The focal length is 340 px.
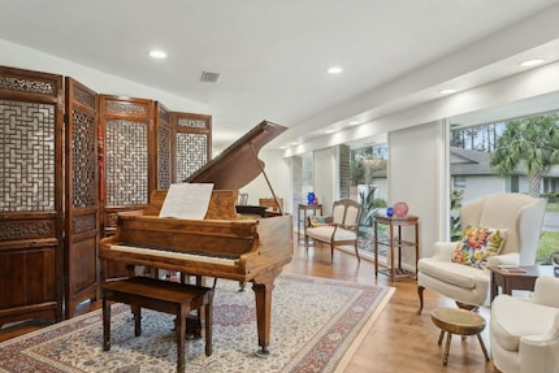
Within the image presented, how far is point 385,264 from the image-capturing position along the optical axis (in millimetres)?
5430

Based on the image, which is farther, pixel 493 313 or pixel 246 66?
pixel 246 66

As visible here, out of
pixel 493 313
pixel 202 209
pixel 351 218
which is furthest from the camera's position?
pixel 351 218

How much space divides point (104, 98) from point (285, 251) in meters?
2.73

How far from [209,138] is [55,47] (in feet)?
7.34

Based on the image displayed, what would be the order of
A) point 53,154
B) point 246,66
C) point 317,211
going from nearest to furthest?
1. point 53,154
2. point 246,66
3. point 317,211

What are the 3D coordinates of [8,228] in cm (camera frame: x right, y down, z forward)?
(-240, 37, 288)

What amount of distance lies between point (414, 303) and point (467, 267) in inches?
29.3

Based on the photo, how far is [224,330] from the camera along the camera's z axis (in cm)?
292

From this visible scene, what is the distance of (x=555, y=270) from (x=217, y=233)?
8.80 feet

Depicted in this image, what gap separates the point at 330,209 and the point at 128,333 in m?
5.38

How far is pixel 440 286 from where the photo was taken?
3.17 m

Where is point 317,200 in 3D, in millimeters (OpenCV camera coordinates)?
(875, 335, 7960)

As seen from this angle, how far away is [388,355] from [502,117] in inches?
116

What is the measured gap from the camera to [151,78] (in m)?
4.19

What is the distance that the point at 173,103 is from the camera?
5063 millimetres

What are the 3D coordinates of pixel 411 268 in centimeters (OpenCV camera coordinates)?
(187, 117, 494)

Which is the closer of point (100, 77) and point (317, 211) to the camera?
point (100, 77)

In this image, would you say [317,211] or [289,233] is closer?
[289,233]

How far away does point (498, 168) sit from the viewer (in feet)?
13.0

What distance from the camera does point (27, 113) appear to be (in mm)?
2987

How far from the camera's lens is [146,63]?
3631mm

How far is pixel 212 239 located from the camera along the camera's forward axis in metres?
2.51
